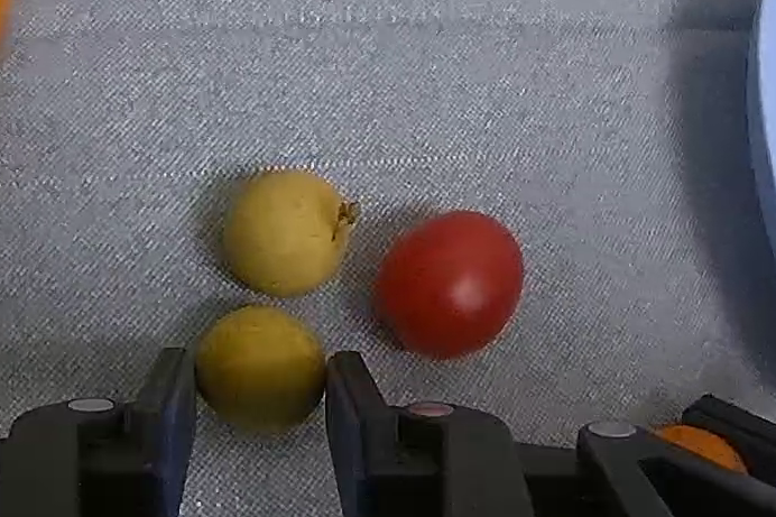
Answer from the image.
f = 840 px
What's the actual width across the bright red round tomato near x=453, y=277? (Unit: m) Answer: 0.034
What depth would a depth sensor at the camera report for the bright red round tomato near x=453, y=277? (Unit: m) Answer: 0.171
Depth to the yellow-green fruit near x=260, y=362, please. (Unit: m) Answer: 0.149
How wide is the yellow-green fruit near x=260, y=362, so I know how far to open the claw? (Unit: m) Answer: 0.024
